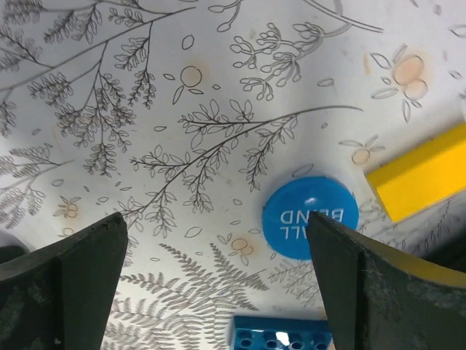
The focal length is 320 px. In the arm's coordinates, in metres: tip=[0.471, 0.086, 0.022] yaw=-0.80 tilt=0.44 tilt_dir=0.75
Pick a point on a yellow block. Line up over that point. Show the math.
Yellow block: pixel (448, 164)
Spot straight below the gripper: (216, 200)
Error right in the picture ≈ 0.106 m
Error up in the picture ≈ 0.024 m
Picture right, in the arm's axes = (cos(yaw), sin(yaw)) = (cos(-0.80), sin(-0.80)) = (0.697, -0.717)
Picture up, in the arm's axes = (-sin(yaw), cos(yaw)) = (0.717, 0.697)
Move = error right × picture right + error up × picture up = 0.106 × (0.697, -0.717) + 0.024 × (0.717, 0.697) = (0.091, -0.059) m
New position = tip + move = (0.471, 0.086) + (0.091, -0.059) = (0.562, 0.027) m
Distance to move = √(0.091² + (-0.059)²) = 0.108 m
Lined up before moving (within 0.02 m)? 0.108 ≥ 0.02, so no
